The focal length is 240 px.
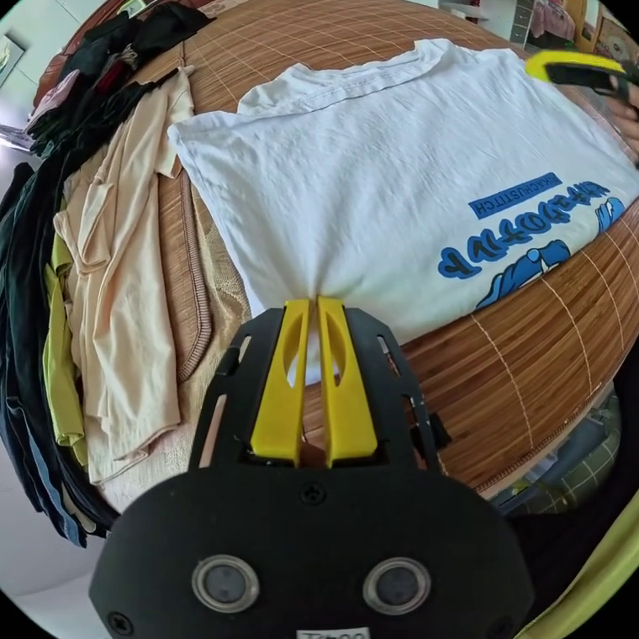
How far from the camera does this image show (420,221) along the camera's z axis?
17.8 cm

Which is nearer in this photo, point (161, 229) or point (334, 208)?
point (334, 208)

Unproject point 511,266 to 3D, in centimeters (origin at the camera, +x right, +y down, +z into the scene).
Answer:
(13.7, -3.6, 13.3)

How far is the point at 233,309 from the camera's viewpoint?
0.204 m

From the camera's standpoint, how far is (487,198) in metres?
0.169

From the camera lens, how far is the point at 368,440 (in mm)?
65

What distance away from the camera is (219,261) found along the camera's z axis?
21.9 cm

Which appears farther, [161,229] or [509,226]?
[161,229]

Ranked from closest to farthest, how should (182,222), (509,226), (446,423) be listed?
(446,423) < (509,226) < (182,222)

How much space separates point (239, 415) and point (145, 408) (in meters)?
0.185

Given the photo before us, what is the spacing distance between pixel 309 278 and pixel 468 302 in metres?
0.118

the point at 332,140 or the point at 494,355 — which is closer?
the point at 494,355

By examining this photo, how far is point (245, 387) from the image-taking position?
0.078 m

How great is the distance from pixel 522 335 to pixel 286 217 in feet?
0.693

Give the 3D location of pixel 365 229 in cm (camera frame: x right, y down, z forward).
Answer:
(3.8, -7.4, 18.6)

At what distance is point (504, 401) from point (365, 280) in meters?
0.133

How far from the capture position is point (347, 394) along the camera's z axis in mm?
77

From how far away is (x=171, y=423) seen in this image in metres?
0.169

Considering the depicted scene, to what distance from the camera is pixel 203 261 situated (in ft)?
0.731

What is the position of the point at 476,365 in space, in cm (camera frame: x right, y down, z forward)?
(10.2, 3.1, 13.4)

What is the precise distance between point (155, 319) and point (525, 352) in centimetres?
32.3

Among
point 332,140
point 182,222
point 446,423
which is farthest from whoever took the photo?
point 182,222

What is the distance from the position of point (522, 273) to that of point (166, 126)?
53.7cm
